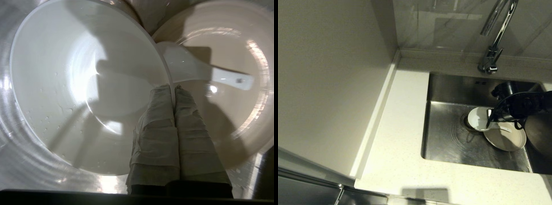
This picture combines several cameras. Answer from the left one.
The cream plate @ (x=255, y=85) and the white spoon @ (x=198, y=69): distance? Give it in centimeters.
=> Somewhere around 8.4 cm.
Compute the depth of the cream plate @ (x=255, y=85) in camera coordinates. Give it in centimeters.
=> Around 22.7 cm.
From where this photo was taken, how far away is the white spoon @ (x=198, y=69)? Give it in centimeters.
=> Approximately 21.6 cm.
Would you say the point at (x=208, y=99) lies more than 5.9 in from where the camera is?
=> Yes
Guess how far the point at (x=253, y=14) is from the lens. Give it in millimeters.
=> About 196 mm from the camera.
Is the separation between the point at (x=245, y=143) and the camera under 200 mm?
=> No
